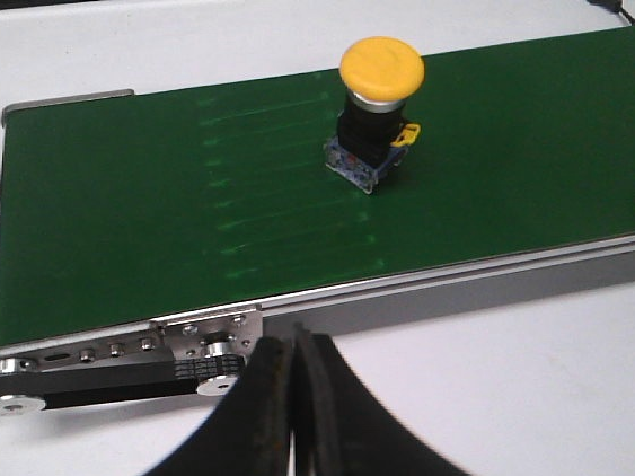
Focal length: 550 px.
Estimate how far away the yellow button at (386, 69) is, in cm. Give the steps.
Real size ≈ 3.7 cm
Edge pixels: (340, 69), (423, 69)
Size in the image = 423 - 340 = 83 px
Distance from the camera = focal length · real size / size in the image = 550 · 3.7 / 83 = 24.5 cm
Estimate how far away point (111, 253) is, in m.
0.285
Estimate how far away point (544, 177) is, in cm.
31.3
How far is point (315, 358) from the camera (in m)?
0.105
